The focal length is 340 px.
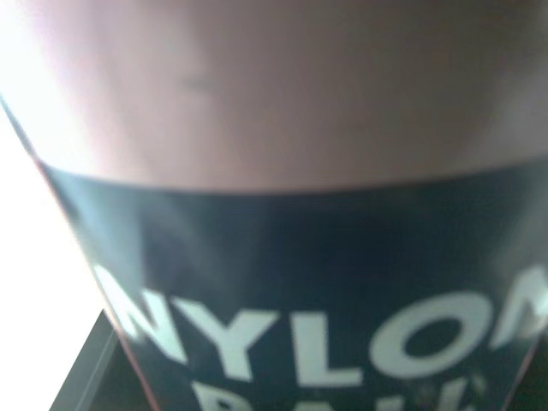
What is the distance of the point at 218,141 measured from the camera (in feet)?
0.192

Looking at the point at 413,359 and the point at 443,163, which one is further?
the point at 413,359

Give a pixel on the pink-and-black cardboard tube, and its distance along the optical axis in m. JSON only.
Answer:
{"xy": [282, 258], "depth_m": 0.066}

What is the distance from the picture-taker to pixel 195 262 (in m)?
0.070

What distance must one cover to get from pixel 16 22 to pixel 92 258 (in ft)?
0.174

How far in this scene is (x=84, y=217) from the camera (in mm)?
78

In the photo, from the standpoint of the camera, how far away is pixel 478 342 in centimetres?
7.8

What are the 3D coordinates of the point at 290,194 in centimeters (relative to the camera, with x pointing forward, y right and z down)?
(6.1, 0.3, -0.2)

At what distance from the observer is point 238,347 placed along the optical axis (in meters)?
0.079

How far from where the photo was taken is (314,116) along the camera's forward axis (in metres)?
0.054

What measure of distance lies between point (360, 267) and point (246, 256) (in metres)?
0.022

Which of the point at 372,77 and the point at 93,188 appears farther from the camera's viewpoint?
the point at 93,188

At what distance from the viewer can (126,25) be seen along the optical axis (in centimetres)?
5.3

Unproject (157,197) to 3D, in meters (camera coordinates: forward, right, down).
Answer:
(0.066, -0.023, -0.001)

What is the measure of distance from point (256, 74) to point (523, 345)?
0.301 ft

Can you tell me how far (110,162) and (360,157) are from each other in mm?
47

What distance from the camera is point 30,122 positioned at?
0.239ft
